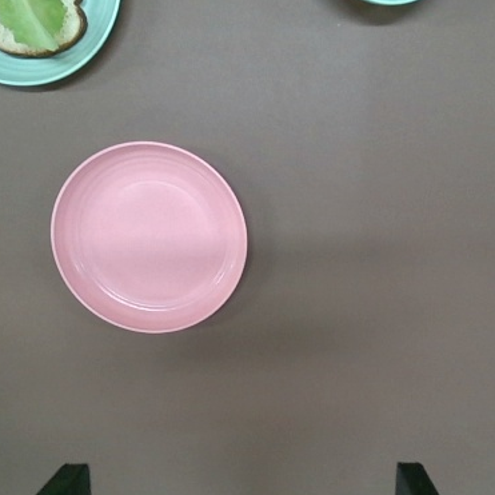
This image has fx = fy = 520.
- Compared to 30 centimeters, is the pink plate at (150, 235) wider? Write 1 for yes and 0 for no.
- 0
